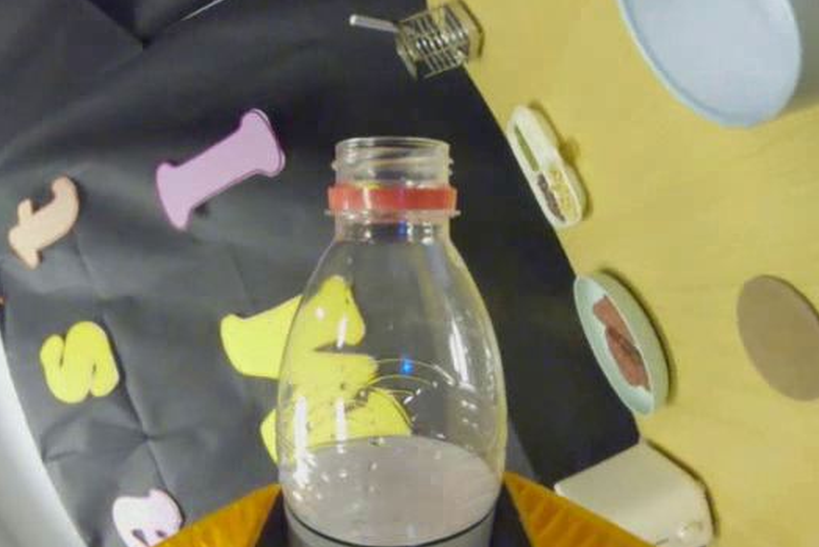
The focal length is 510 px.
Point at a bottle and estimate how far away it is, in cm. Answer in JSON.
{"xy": [392, 402], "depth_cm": 10.6}
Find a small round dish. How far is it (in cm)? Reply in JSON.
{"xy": [650, 362], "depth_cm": 47.7}
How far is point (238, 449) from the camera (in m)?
0.93
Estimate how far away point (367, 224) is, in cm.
11.2
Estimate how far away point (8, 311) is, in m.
1.16
